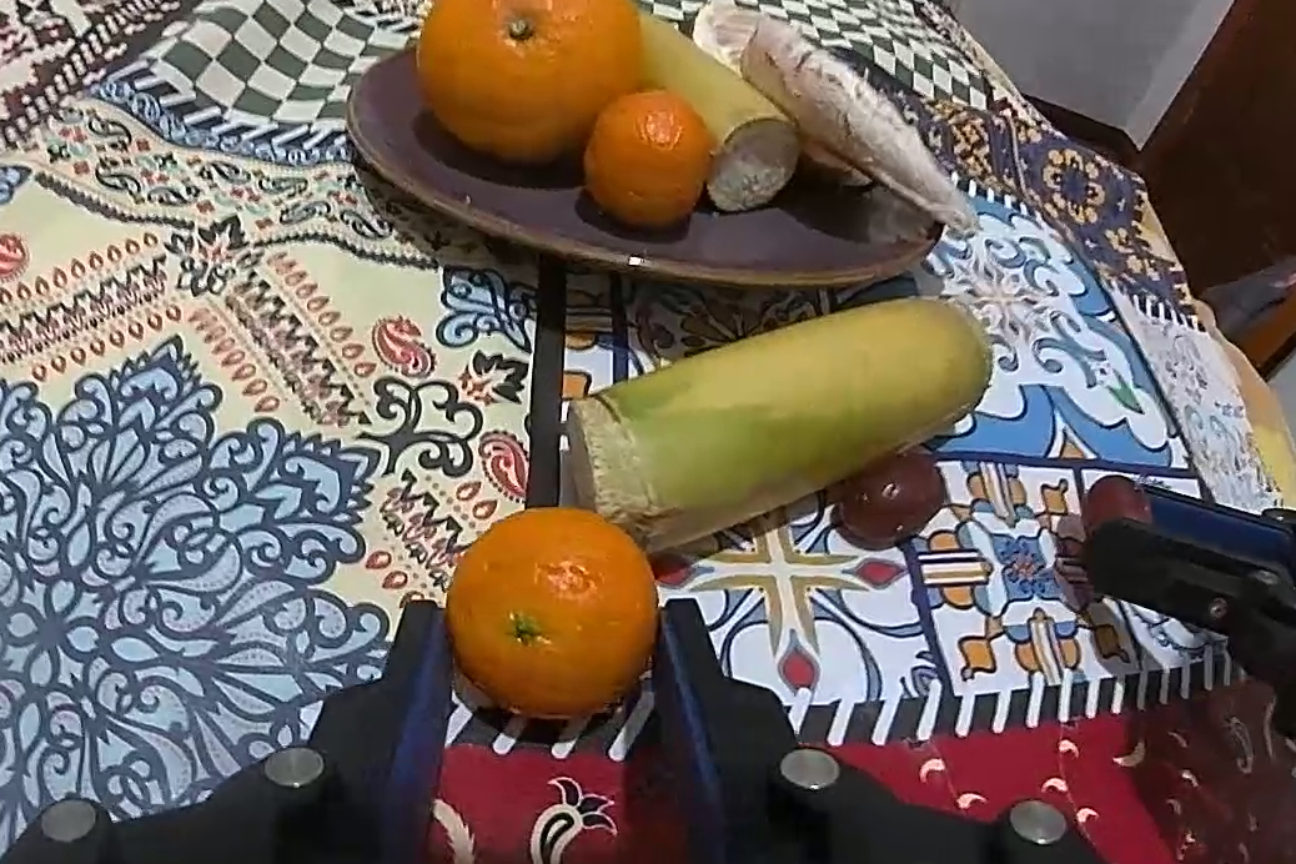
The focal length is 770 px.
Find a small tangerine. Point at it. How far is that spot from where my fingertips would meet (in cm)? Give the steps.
Where the fingertips would meet: pixel (555, 629), depth ≈ 13.1 cm
Small tangerine: pixel (549, 612), depth ≈ 11.0 cm
Ahead = object depth − fingertip depth = 11.0 − 13.1 = -2.1 cm
Right of the fingertips ≈ -0.1 cm
Down from the fingertips ≈ -0.8 cm
Total distance = √(ahead² + right² + down²) = √((-2.1)² + (-0.1)² + (-0.8)²) = 2.2 cm
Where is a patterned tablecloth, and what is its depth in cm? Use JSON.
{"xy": [55, 497], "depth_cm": 13.0}
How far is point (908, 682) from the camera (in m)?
0.140
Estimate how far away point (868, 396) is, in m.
0.152
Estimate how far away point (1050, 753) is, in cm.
12.9
